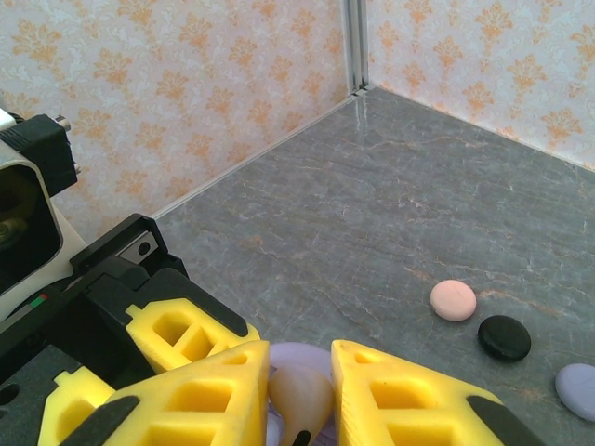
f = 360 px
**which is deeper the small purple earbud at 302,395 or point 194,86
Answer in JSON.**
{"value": "point 194,86"}

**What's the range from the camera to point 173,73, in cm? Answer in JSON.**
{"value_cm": 60.3}

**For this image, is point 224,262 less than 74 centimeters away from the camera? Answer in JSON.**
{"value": true}

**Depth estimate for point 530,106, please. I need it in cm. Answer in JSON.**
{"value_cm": 57.5}

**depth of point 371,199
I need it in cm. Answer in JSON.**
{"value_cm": 56.6}

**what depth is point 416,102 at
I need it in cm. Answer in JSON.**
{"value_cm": 72.6}

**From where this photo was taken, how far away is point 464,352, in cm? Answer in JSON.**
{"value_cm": 38.9}

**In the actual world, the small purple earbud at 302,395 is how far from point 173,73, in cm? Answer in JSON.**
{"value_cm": 62.6}

